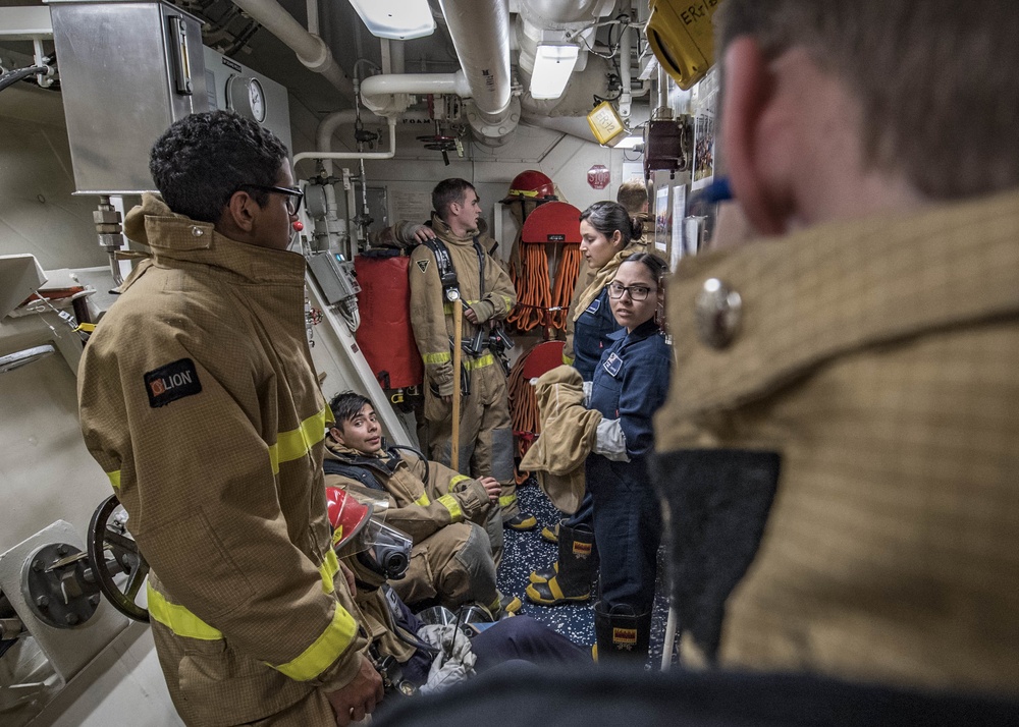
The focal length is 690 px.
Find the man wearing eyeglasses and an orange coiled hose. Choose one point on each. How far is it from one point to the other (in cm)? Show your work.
Man wearing eyeglasses: at (226, 438), depth ≈ 116.6 cm
Orange coiled hose: at (522, 411), depth ≈ 376.0 cm
Gap in the image plane ≈ 56.4 cm
Depth gap = 376.0 − 116.6 = 259.4 cm
Total distance = √(gap in the image plane² + depth gap²) = √(56.4² + 259.4²) = 265.5 cm
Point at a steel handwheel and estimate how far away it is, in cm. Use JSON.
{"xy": [117, 559], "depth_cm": 153.8}
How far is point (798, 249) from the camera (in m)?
0.568
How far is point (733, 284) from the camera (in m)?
0.590
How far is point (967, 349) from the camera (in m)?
0.531
